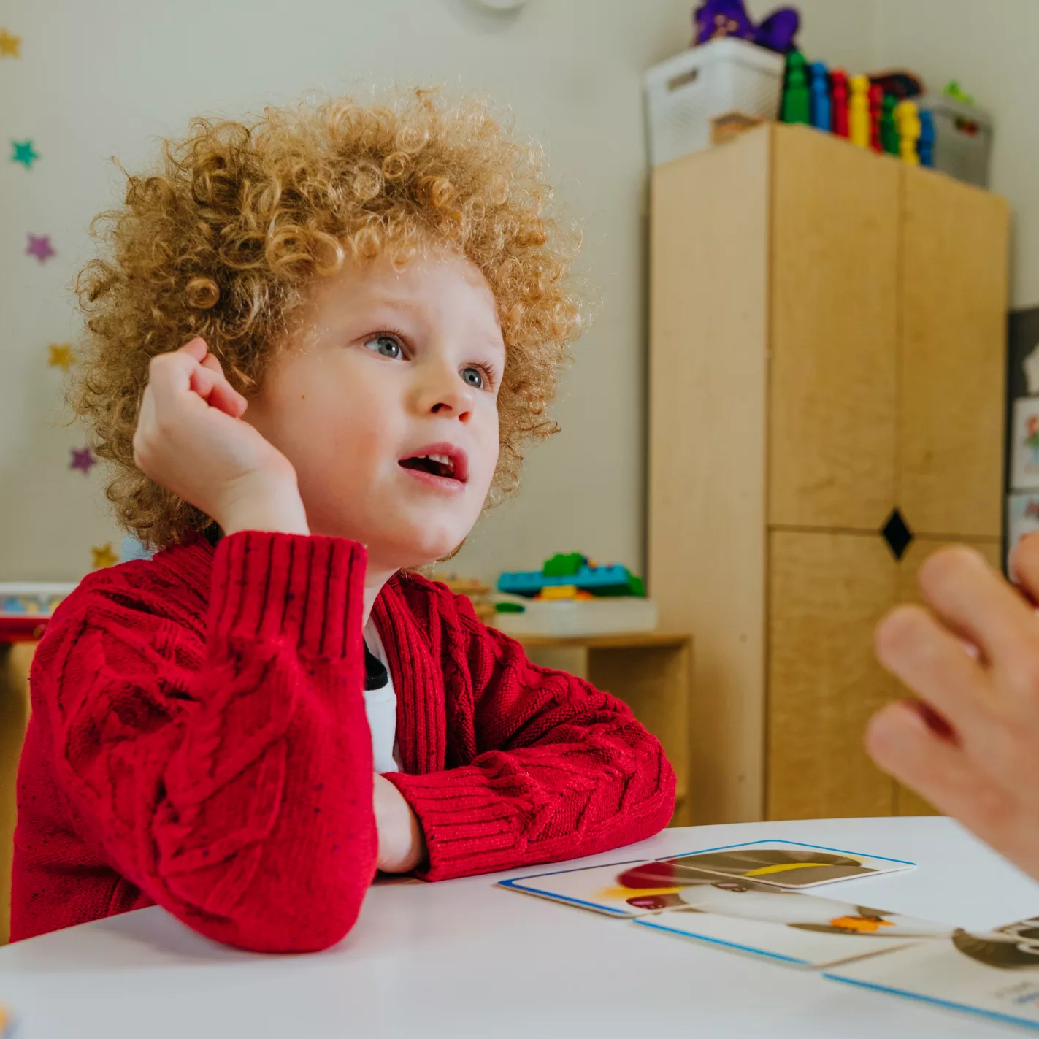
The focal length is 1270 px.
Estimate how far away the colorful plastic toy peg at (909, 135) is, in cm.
287.9
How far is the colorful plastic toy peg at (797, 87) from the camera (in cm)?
273.6
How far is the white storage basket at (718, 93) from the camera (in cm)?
272.9
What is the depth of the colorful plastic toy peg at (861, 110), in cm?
280.9
